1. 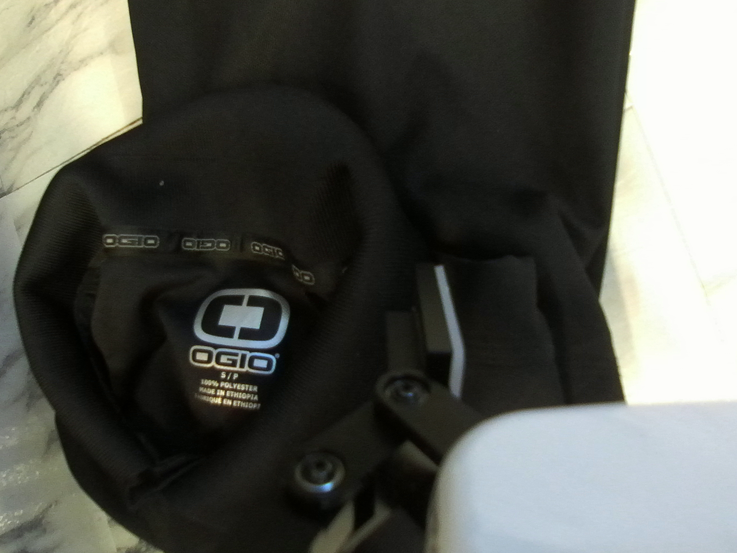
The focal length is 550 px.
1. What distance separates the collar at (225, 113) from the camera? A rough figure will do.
That's 21 centimeters.
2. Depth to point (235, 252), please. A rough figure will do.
22 centimeters or so.
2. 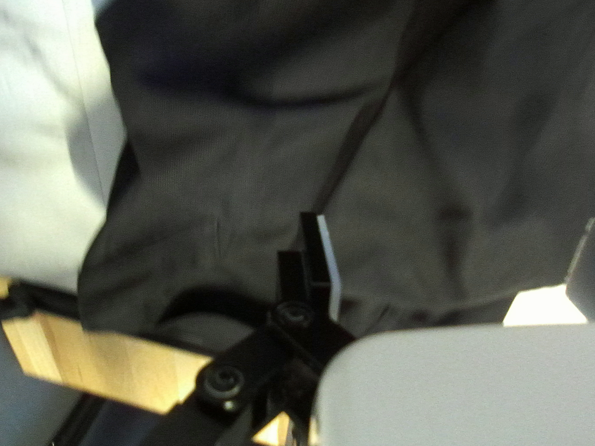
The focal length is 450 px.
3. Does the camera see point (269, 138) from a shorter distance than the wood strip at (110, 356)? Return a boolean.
True
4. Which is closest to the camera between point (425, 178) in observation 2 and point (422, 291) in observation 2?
Going with point (425, 178) in observation 2.
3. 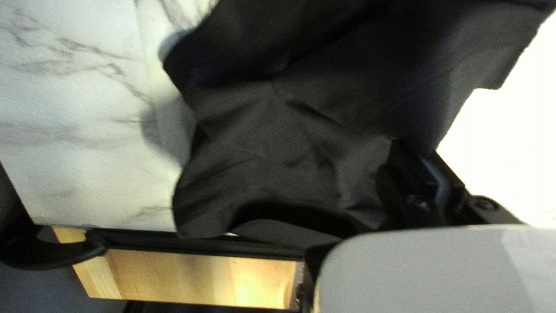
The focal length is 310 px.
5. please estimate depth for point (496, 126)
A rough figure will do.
Around 26 centimeters.
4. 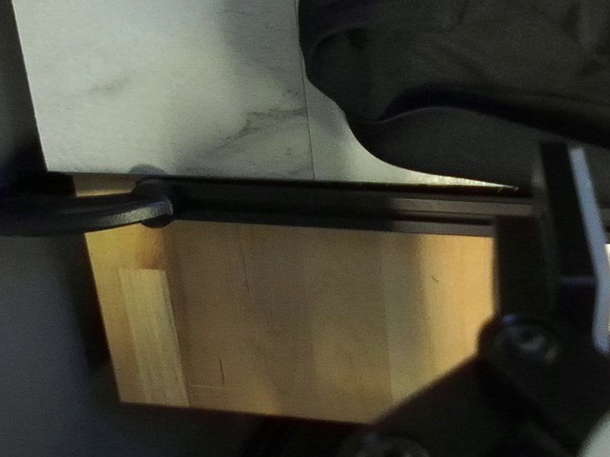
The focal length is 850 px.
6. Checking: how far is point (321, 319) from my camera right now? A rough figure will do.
The depth is 51 centimeters.
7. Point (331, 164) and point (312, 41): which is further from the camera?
Point (331, 164) is the farther one.
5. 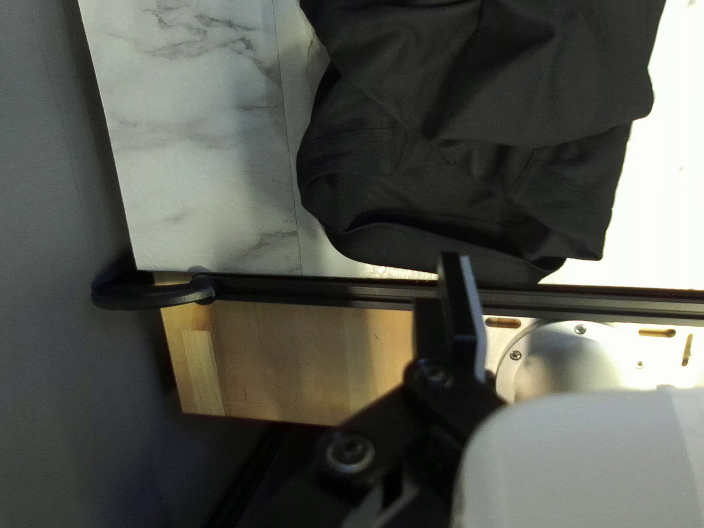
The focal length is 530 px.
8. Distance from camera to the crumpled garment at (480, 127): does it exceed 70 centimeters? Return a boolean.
False
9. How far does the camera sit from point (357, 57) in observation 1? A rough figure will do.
The depth is 22 centimeters.
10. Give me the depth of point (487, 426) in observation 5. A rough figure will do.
It's roughly 7 centimeters from the lens.
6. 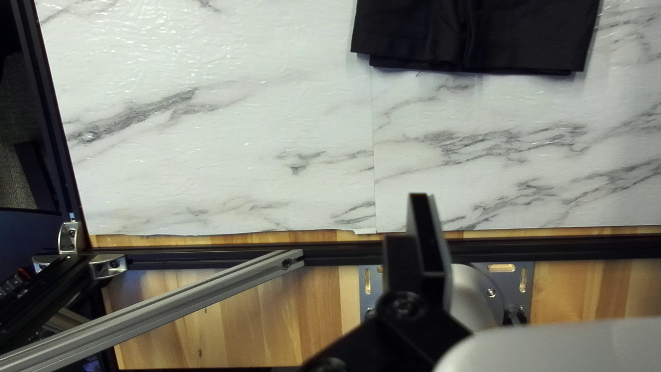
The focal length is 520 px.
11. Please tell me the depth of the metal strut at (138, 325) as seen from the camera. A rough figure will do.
Roughly 45 centimeters.
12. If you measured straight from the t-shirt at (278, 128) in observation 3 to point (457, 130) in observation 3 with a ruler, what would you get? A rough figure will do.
Around 16 centimeters.
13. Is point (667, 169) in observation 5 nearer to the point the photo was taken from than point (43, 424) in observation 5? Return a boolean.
True
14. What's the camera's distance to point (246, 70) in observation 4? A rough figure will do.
45 centimeters or so.
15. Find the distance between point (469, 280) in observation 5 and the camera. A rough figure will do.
About 13 centimeters from the camera.
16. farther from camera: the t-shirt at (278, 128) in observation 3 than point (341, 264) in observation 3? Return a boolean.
True
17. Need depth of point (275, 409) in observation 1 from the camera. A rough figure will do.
Roughly 20 centimeters.
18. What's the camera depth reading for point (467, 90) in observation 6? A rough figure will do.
The camera is 49 centimeters from point (467, 90) in observation 6.
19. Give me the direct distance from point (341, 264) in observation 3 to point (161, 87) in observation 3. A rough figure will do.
About 22 centimeters.
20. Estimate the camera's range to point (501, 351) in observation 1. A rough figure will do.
Maybe 19 centimeters.
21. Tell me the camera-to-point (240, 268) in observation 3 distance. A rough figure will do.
The depth is 40 centimeters.
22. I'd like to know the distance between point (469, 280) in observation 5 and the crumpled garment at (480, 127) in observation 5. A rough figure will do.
Close to 23 centimeters.
